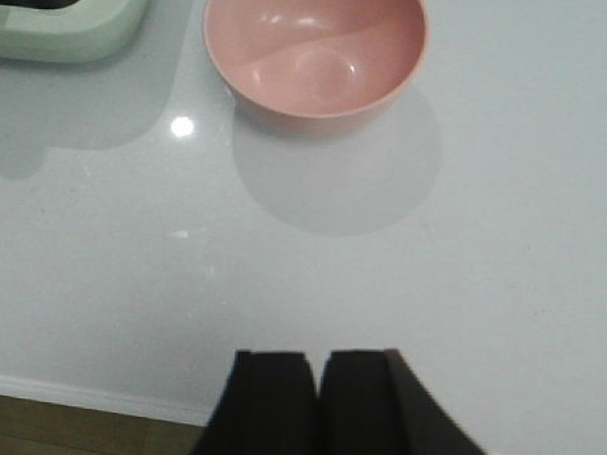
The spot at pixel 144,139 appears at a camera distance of 421 mm.
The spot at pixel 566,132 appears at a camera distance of 432 mm.
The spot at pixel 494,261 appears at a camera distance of 393 mm.
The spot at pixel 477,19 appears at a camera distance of 468 mm.
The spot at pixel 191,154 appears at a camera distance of 418 mm.
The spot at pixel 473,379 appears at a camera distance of 364 mm.
